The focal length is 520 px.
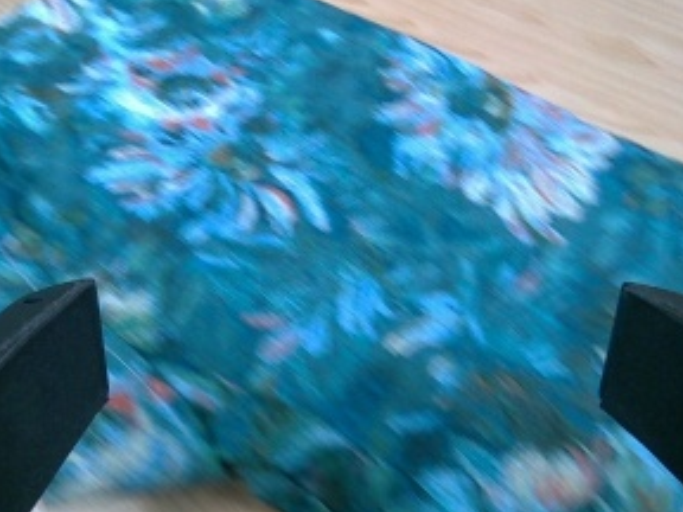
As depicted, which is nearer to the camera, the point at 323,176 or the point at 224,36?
the point at 323,176

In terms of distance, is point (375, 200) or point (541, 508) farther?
point (375, 200)

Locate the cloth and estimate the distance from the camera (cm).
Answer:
(337,288), 19.9 cm

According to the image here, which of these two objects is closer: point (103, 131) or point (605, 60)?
point (103, 131)

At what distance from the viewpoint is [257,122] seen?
248 mm

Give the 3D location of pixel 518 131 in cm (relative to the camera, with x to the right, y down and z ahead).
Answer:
(8.1, -5.8, 24.6)

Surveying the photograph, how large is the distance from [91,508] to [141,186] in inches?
4.97

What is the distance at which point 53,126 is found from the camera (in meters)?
0.23

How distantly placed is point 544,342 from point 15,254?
19.3 cm

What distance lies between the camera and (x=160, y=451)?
0.516 feet

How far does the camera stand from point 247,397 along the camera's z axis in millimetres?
170

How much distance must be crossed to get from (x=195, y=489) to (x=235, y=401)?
2.9 cm

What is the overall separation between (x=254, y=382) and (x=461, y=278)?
89 mm

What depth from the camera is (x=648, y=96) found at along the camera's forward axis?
0.965ft

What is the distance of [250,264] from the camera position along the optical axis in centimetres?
20.0

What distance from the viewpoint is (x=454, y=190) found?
9.15 inches

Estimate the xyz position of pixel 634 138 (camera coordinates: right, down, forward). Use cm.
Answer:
(14.8, -6.0, 27.2)

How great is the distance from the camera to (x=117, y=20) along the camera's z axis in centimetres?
27.0
